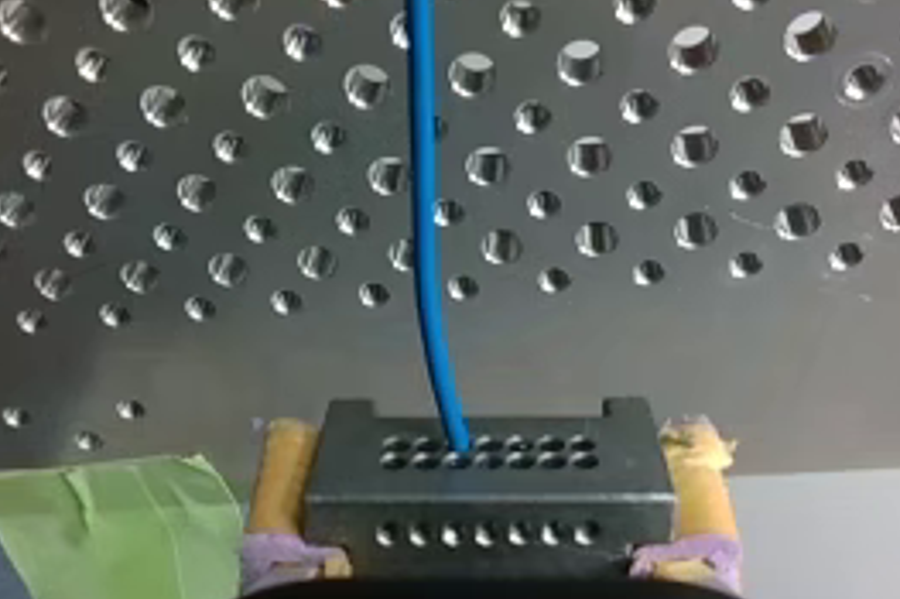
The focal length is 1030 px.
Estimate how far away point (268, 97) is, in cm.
19.8
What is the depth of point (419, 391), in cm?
24.6
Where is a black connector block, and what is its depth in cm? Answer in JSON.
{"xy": [487, 484], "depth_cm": 11.1}
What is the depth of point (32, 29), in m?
0.189
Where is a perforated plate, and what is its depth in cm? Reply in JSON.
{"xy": [860, 296], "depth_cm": 21.8}
